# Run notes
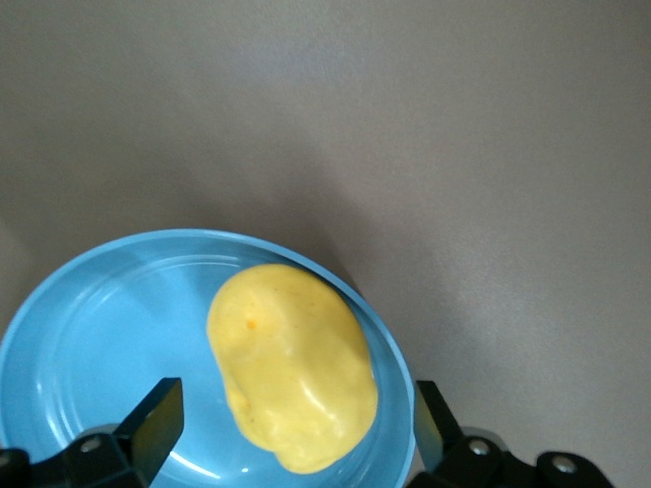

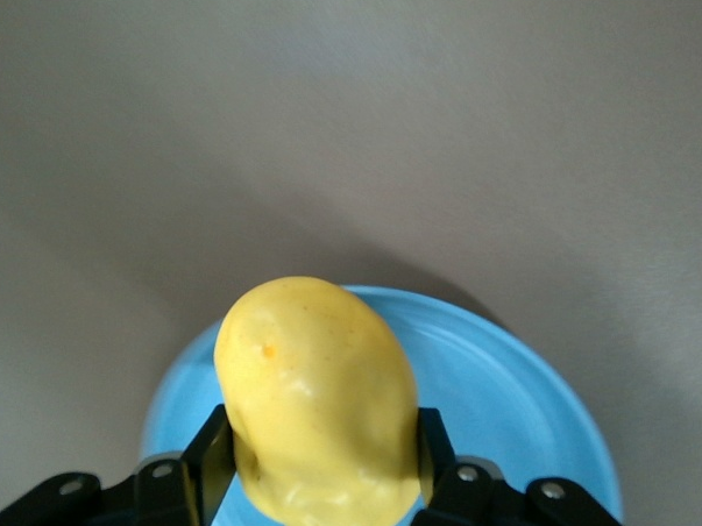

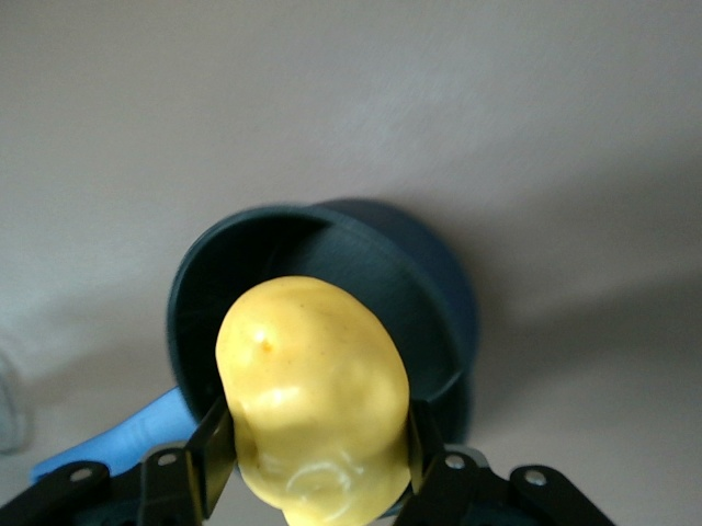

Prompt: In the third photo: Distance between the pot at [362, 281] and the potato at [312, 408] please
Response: 15.7 centimetres.

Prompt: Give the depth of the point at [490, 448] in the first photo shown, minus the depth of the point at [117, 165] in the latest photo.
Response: -24.9 centimetres.

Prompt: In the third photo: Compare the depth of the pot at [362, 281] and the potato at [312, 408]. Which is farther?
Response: The pot.

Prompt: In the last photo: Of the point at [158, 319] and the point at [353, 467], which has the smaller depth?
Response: The point at [353, 467].

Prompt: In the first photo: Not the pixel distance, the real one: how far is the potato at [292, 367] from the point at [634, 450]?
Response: 22.3 centimetres.

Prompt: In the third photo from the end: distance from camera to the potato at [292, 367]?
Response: 14.5 centimetres.

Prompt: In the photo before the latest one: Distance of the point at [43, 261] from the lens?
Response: 23.0 centimetres.

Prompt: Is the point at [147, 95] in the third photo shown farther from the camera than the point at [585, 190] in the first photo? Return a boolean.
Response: True

